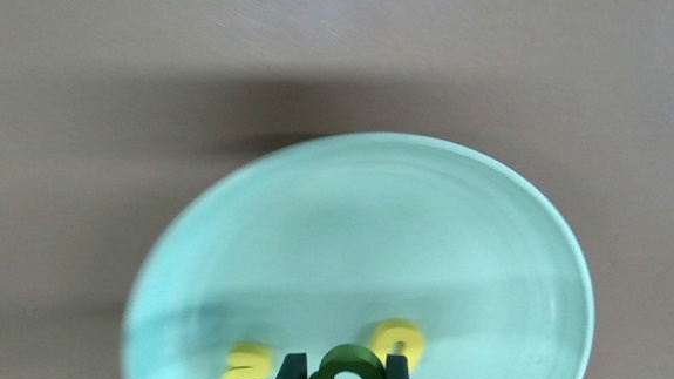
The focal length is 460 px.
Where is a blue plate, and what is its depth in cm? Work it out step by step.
Position in the image: (340, 234)
Edges: (138, 276), (591, 290)
Size in the image = sqrt((591 - 138)^2 + (290 - 276)^2) = 453 px
Real size ≈ 18.2 cm
Distance from the camera = focal length * real size / size in the image = 460 * 18.2 / 453 = 18.5 cm
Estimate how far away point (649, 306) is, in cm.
23.4
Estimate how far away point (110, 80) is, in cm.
17.0
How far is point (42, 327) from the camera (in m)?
0.20
